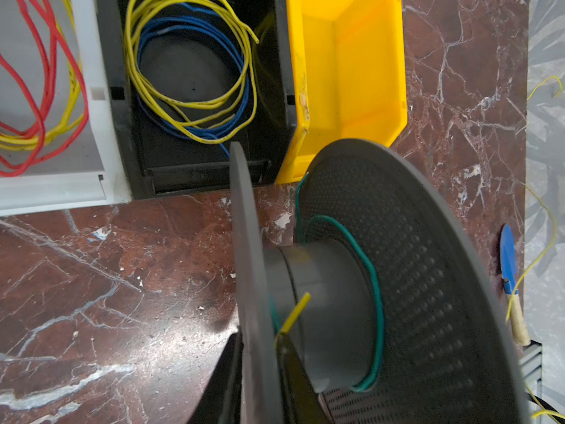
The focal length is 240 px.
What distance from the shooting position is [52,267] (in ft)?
0.559

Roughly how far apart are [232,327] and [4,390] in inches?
7.05

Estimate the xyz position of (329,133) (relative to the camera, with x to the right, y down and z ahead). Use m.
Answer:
(0.054, -0.087, 0.290)

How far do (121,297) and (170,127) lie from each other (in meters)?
0.146

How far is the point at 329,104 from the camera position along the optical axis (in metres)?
0.288

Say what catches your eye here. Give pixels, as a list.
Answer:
- spool [326, 294]

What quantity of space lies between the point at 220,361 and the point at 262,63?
7.82 inches

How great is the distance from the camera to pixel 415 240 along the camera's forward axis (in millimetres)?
93

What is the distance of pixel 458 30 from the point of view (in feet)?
1.330

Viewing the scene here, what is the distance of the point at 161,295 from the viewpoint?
0.211m

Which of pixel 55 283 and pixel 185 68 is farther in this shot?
pixel 185 68

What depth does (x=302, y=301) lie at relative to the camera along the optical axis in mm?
108

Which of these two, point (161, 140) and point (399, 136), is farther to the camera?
point (399, 136)

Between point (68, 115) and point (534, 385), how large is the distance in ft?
3.059

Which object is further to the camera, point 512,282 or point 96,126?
point 512,282

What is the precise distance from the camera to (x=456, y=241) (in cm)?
7.9

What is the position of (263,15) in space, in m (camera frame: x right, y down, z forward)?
(-0.016, -0.142, 0.182)

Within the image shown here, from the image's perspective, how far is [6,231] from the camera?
0.514 feet
